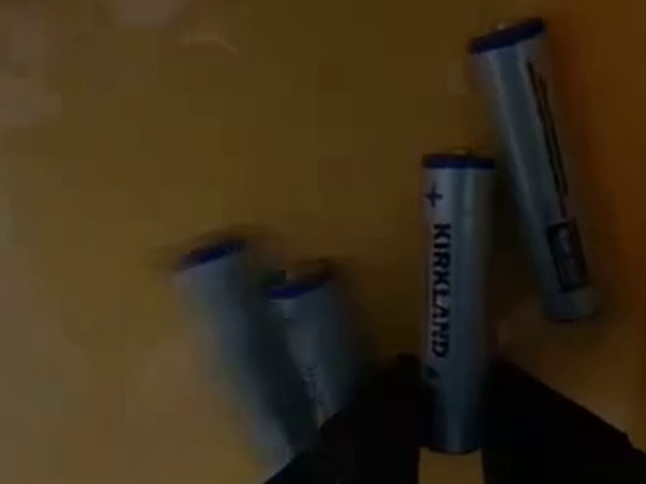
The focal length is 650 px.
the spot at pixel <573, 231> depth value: 8.6 centimetres
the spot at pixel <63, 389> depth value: 11.6 centimetres
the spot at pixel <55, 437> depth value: 12.1 centimetres
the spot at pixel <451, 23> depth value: 8.3 centimetres
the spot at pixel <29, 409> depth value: 11.9 centimetres
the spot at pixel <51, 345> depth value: 11.3 centimetres
